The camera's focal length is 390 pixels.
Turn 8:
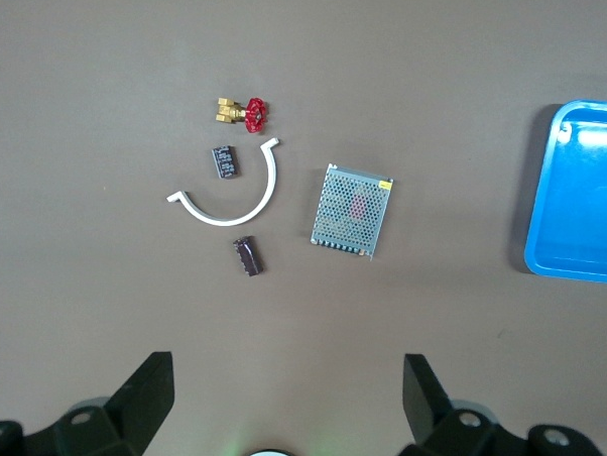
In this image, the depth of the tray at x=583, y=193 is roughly 59.2 cm.
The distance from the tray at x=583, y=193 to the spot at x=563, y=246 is 8.8 cm.
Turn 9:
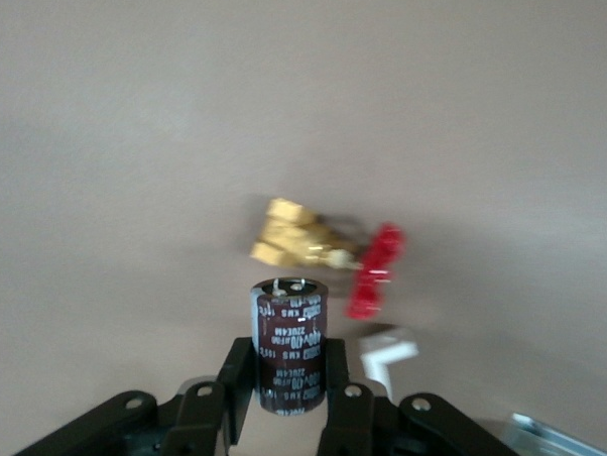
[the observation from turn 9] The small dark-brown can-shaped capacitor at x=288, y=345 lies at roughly 14.4 cm from the camera.
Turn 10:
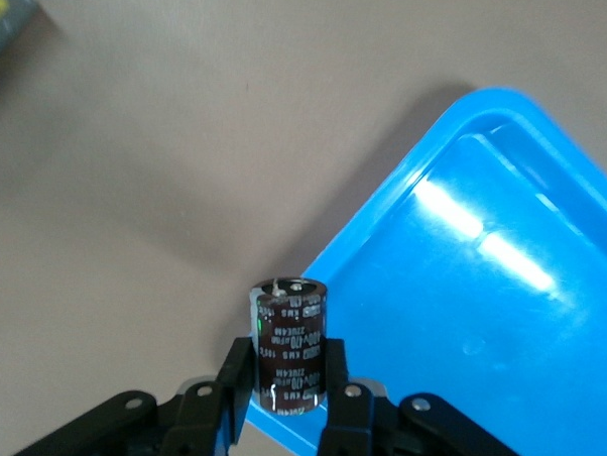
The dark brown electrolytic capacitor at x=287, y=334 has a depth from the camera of 14.3 cm.
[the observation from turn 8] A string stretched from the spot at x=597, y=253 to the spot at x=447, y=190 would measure 26.3 cm.
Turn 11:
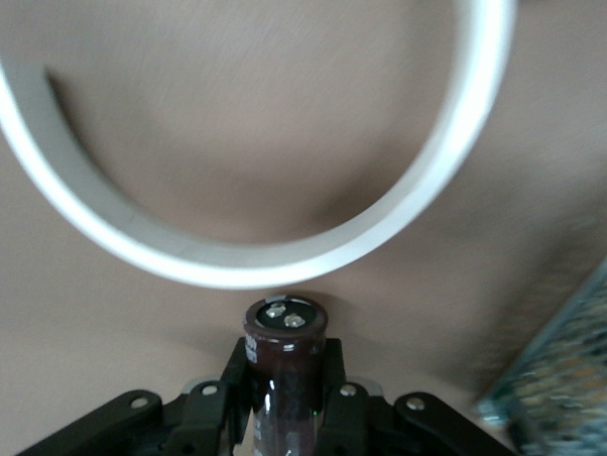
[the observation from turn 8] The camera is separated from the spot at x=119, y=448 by 8.7 cm.
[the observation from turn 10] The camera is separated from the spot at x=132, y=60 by 23.5 cm.
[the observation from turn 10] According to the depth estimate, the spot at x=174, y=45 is 23.4 cm from the camera.
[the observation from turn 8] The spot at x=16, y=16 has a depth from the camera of 60.7 cm.
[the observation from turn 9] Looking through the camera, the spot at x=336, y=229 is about 22.4 cm away.
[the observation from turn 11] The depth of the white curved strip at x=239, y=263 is 13.3 cm.
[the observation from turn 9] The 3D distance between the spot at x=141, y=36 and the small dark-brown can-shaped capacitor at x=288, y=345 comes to 18.7 cm.
